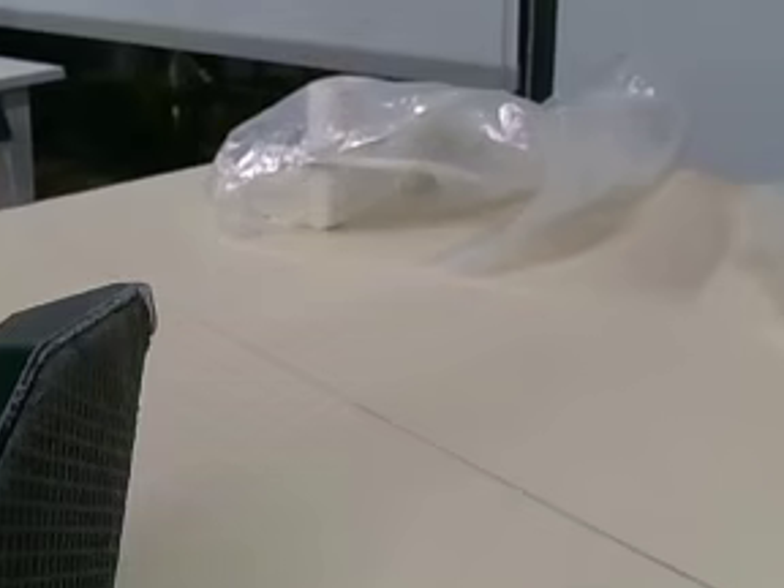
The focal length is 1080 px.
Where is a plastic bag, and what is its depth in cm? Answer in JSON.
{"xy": [352, 151], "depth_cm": 58.6}
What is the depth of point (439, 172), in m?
0.56
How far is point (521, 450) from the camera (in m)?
0.37
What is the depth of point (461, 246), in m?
0.56
